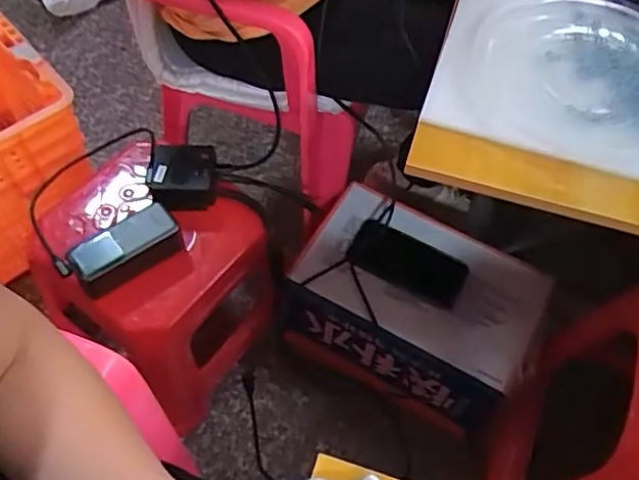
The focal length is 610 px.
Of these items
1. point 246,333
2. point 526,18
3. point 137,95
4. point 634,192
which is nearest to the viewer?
point 634,192

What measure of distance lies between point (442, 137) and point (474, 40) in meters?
0.180

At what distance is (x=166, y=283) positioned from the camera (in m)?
0.762

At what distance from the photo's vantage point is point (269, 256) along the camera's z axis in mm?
827

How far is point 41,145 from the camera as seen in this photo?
2.801ft

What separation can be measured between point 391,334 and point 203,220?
0.947 feet

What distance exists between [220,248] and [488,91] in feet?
1.244

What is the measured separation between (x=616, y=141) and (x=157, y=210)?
19.90 inches

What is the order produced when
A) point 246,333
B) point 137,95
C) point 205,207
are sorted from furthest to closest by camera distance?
point 137,95
point 246,333
point 205,207

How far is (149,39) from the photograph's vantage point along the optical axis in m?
0.785

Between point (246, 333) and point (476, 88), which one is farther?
point (246, 333)

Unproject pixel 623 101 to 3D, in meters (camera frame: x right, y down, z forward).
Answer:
(0.308, -0.140, 0.620)

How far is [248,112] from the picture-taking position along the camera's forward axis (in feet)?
2.751

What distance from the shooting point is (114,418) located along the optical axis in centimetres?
37.8

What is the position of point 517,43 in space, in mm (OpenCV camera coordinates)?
(224, -223, 695)

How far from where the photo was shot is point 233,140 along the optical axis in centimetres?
120.8

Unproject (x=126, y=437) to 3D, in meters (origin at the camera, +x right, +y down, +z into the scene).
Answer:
(-0.116, 0.119, 0.367)

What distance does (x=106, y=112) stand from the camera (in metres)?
1.238

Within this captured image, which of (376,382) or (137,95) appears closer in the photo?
(376,382)

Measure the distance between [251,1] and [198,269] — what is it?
0.326 metres

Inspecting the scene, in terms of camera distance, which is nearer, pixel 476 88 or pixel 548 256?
pixel 476 88

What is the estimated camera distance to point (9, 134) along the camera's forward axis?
82.0 cm
